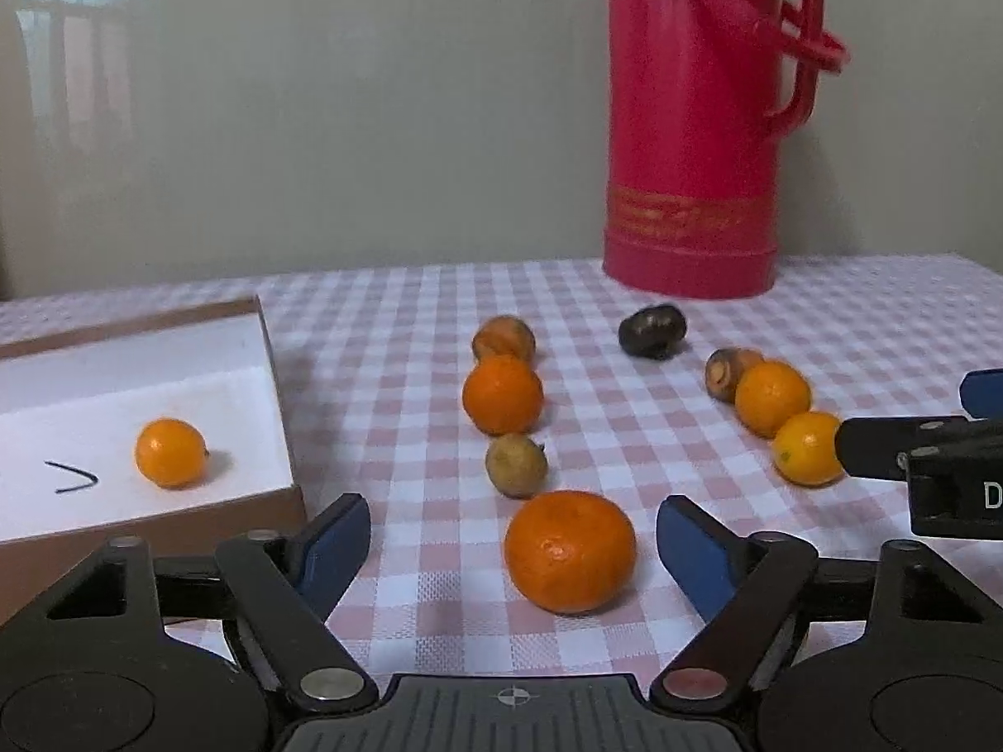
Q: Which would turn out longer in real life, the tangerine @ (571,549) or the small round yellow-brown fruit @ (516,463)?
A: tangerine
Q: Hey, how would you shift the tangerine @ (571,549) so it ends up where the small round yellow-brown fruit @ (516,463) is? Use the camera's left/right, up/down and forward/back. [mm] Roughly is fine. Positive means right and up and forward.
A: -16, +16, +61
